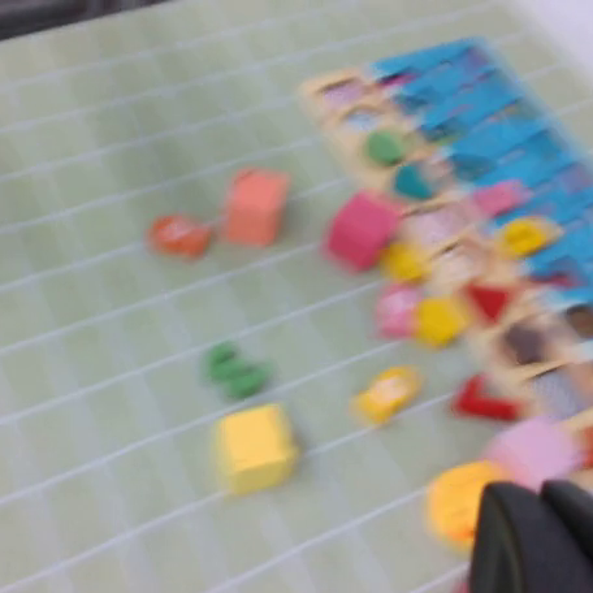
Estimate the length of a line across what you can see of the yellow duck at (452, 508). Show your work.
Real span ≈ 4.9 cm
Edge pixels: (440, 537), (473, 461)
Span in the image = √((473 − 440)² + (537 − 461)²) = 83 px
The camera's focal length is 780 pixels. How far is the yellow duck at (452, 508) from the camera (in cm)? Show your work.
Depth = focal length × real span / span in the image = 780 × 4.9 / 83 = 46.0 cm
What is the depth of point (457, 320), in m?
0.526
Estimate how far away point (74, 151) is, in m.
0.590
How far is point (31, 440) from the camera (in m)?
0.459
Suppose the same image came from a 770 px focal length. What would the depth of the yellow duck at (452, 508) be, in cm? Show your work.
Depth = focal length × real span / span in the image = 770 × 4.9 / 83 = 45.5 cm
